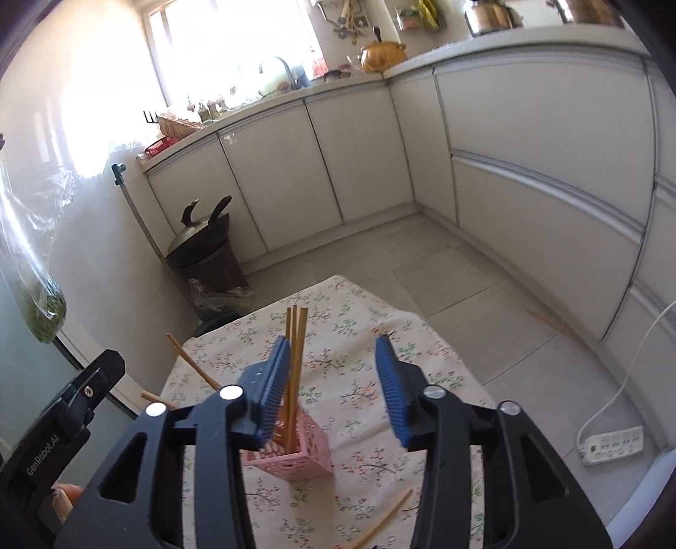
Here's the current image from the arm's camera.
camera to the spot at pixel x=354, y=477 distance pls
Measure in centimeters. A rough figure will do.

26 centimeters

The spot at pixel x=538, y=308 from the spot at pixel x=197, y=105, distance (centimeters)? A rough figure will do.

203 centimeters

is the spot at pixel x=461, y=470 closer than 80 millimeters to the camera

yes

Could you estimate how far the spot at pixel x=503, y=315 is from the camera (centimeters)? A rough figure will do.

67 centimeters

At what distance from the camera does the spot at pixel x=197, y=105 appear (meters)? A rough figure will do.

1.22 meters

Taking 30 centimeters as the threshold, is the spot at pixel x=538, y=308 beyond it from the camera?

yes

